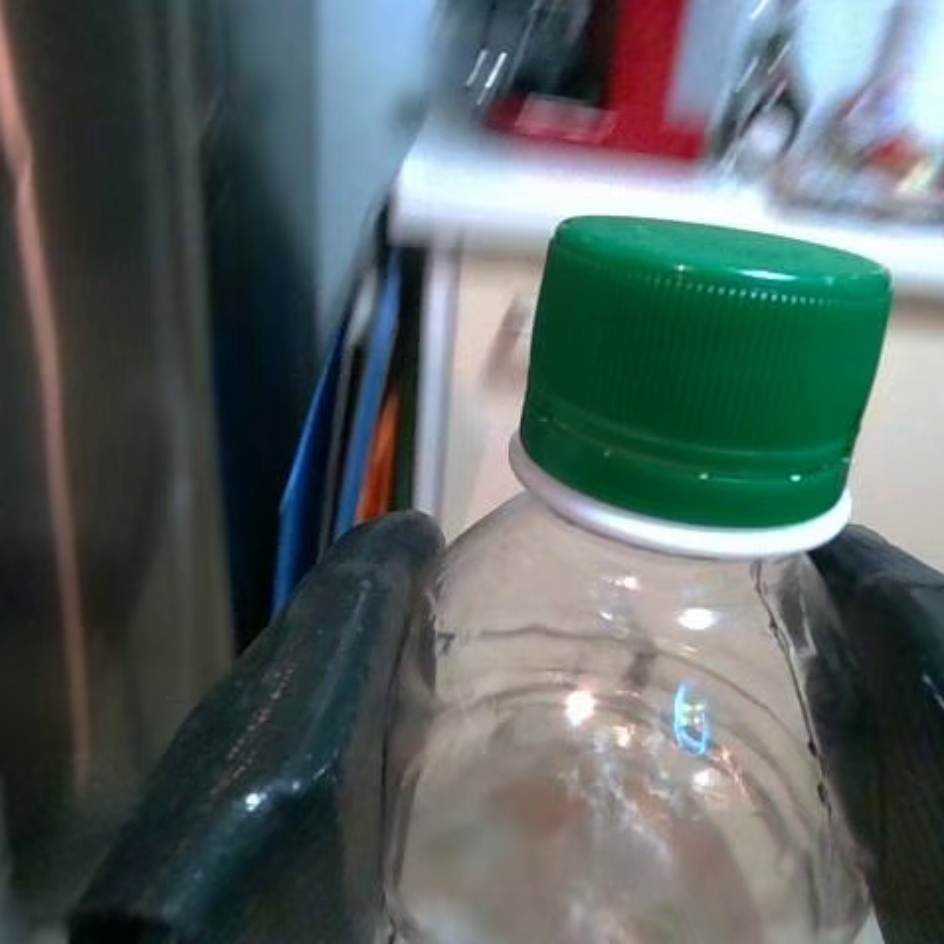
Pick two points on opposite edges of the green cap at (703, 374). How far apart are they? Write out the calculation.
Real size ~ 2.8 cm
Edge pixels: (533, 340), (862, 406)
Size in pixels = sqrt((862 - 533)**2 + (406 - 340)**2) = 336 px
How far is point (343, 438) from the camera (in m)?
0.547
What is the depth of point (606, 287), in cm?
6.2
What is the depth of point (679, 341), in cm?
6.0
